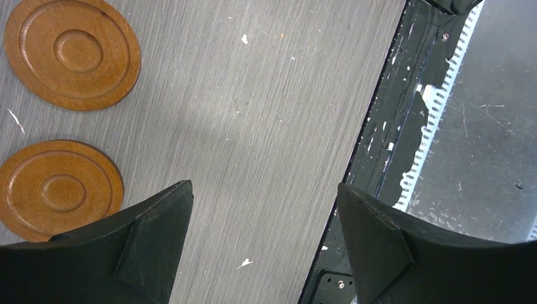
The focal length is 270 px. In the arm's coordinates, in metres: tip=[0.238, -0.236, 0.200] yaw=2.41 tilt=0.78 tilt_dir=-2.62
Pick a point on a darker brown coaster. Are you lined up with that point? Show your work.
Darker brown coaster: pixel (71, 42)
Spot straight below the gripper: (219, 147)
Offset right in the image ≈ -0.139 m
Offset up in the image ≈ 0.107 m
Image right, in the arm's axes = (cos(yaw), sin(yaw)) = (cos(2.41), sin(2.41)) = (-0.744, 0.668)
Image up, in the arm's axes = (-sin(yaw), cos(yaw)) = (-0.668, -0.744)
Move = offset right · image right + offset up · image up = -0.139 · (-0.744, 0.668) + 0.107 · (-0.668, -0.744) = (0.032, -0.172) m
Target = tip + move = (0.238, -0.236) + (0.032, -0.172) = (0.270, -0.408) m
Length of the move = √(0.032² + (-0.172)²) = 0.175 m
Lined up (within 0.02 m)? 0.175 ≥ 0.02, so no
